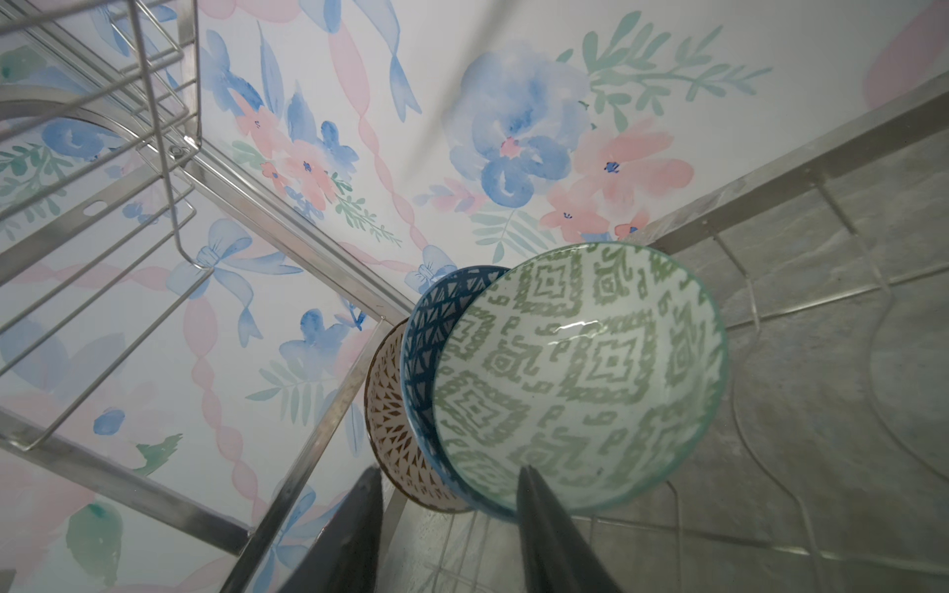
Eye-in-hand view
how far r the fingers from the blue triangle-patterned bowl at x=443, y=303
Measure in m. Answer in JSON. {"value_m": 0.100}
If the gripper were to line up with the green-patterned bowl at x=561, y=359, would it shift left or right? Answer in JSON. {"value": "right"}
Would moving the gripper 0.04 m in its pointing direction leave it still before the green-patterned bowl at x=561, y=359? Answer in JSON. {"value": true}
